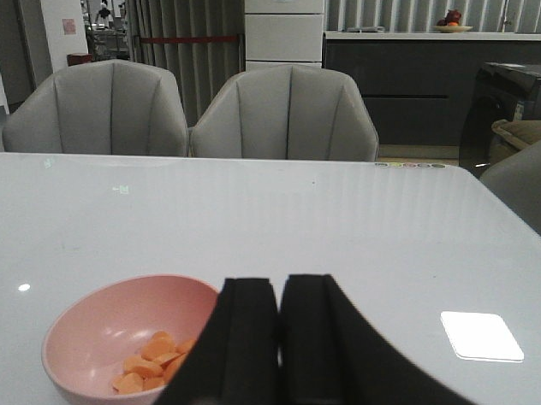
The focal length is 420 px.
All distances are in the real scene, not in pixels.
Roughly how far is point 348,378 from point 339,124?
1053mm

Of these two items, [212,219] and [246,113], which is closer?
[212,219]

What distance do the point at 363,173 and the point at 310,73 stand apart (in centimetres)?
45.6

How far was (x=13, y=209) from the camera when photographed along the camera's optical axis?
65.4cm

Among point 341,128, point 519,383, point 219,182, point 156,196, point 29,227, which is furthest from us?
point 341,128

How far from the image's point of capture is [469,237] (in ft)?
1.909

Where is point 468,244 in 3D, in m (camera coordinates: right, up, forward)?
(0.261, -0.056, 0.562)

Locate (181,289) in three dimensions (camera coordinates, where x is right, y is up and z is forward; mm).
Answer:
(-80, -78, 381)

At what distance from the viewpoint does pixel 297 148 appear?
45.76 inches

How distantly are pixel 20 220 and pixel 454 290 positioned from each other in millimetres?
591

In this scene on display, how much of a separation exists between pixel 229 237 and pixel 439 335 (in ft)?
0.942

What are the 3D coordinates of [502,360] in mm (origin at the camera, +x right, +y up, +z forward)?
(201, -137, 373)

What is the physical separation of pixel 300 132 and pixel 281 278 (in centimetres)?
72.6

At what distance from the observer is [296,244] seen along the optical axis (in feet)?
1.831

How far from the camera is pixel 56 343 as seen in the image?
31.7 cm

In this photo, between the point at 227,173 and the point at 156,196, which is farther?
the point at 227,173

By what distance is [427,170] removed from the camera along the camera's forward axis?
0.828m

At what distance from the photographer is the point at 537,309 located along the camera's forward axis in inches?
17.23

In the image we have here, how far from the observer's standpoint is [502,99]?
1777 millimetres

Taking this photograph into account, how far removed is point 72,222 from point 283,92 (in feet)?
2.351

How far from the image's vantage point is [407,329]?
407 millimetres

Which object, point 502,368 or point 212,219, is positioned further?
point 212,219

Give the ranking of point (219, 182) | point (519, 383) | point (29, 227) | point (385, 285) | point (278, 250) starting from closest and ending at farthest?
point (519, 383), point (385, 285), point (278, 250), point (29, 227), point (219, 182)
